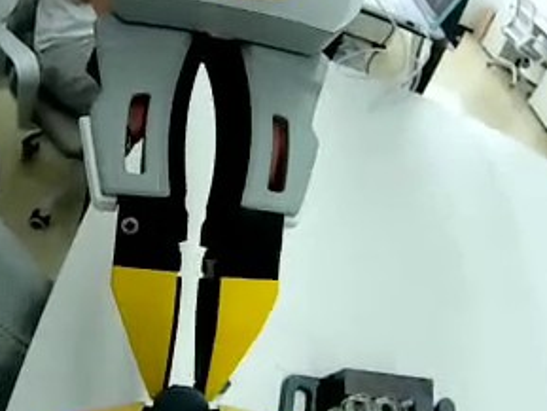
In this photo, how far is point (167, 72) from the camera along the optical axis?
0.12 metres

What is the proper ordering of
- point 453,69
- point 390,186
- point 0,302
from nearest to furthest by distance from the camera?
1. point 0,302
2. point 390,186
3. point 453,69

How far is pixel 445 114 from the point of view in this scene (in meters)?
0.66

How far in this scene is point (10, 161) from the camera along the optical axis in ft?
3.84

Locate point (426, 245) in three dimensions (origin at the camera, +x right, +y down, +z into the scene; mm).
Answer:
(173, 42, 424)

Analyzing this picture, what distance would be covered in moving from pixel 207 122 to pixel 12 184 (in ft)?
3.40

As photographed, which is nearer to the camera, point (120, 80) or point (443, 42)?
point (120, 80)

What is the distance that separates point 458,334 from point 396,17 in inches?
19.23

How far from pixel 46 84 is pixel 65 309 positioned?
0.71 meters

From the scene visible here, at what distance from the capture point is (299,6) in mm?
107

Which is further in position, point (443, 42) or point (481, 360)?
point (443, 42)

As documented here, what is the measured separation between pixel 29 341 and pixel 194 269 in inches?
5.85

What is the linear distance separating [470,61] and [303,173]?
4148 mm

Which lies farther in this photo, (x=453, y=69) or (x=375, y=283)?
(x=453, y=69)

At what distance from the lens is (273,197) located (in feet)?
0.44

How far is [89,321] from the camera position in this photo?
259 mm

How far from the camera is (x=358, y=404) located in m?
0.24

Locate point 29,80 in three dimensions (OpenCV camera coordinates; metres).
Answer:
(-0.490, -0.269, 0.689)

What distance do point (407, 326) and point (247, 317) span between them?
26.7 cm

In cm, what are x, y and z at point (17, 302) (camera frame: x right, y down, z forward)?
(-18.6, 7.3, 24.7)

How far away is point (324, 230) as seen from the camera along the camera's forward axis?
0.39 m

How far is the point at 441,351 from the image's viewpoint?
13.48 inches

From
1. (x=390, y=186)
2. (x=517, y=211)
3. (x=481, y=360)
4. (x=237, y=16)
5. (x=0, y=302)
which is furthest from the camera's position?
(x=517, y=211)
